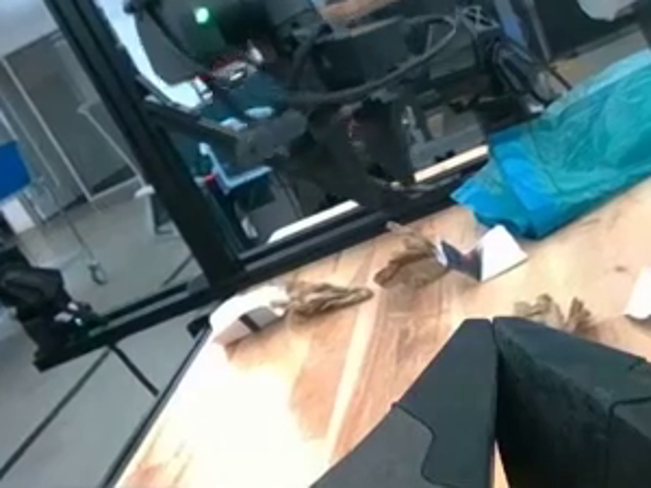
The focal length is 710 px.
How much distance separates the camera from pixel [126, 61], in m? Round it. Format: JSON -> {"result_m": 0.78}
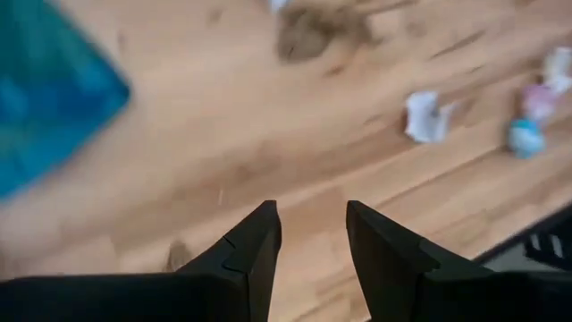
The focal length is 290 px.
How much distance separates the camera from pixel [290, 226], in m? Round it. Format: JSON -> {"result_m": 0.34}
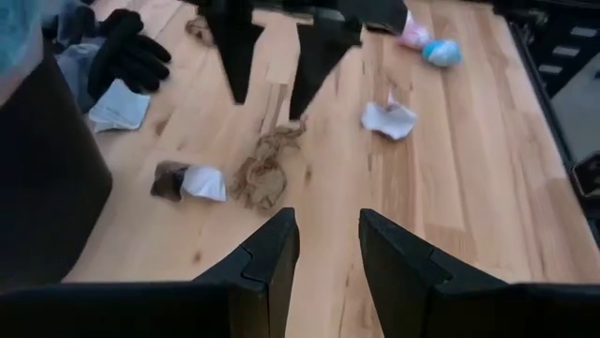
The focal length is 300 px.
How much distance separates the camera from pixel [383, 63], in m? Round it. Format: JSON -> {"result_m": 0.47}
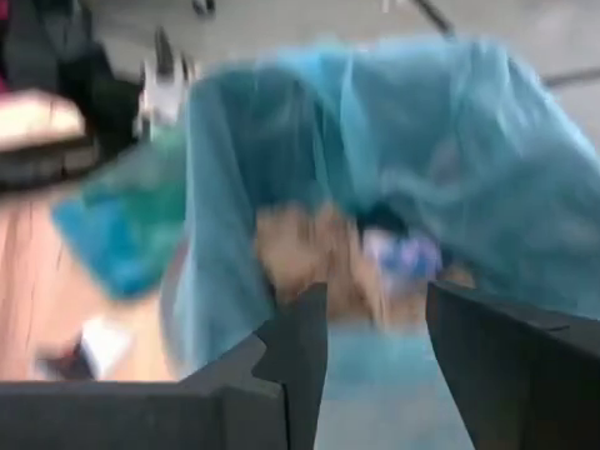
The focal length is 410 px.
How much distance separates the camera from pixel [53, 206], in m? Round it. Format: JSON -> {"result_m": 0.49}
